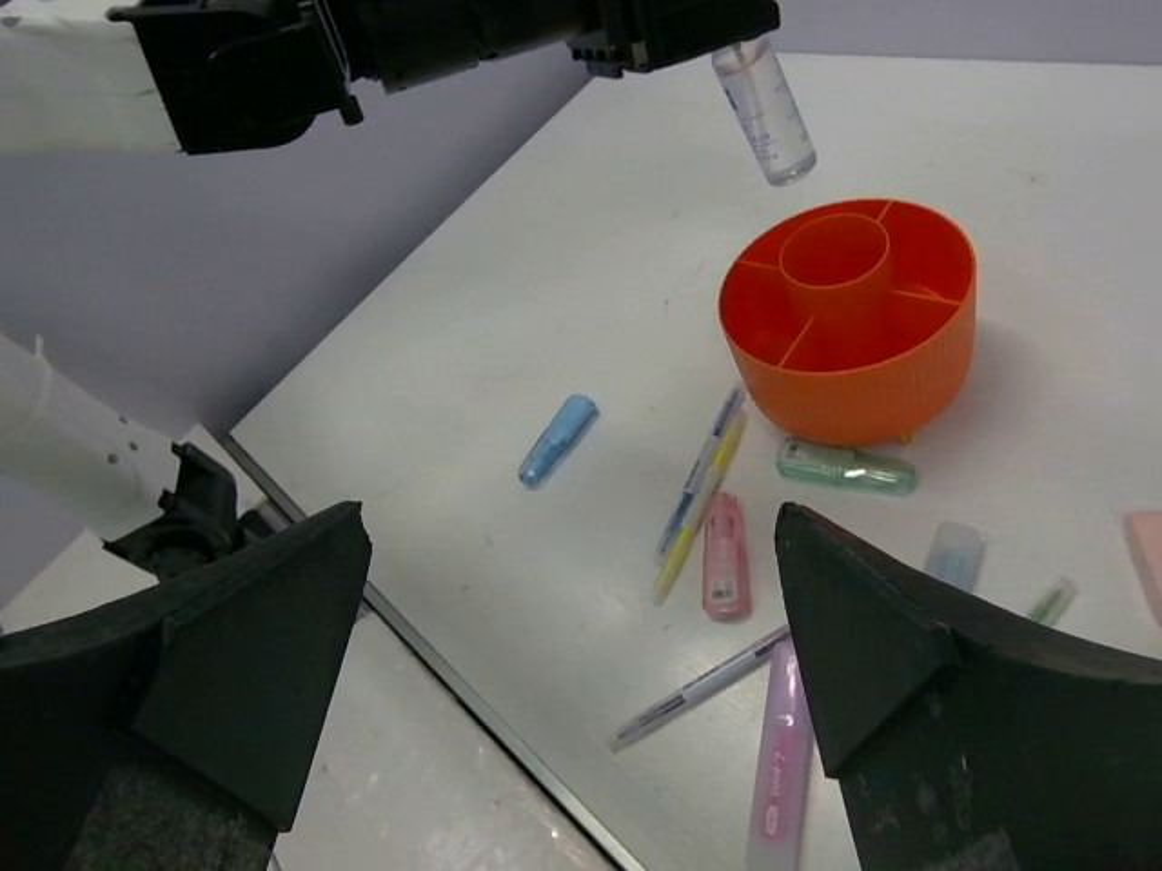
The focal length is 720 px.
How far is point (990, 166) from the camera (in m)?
0.566
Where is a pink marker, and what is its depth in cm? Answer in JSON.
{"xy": [723, 545], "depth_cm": 44.8}
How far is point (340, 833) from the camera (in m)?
0.442
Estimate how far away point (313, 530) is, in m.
0.124
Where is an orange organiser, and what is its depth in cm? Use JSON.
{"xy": [848, 303], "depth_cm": 40.1}
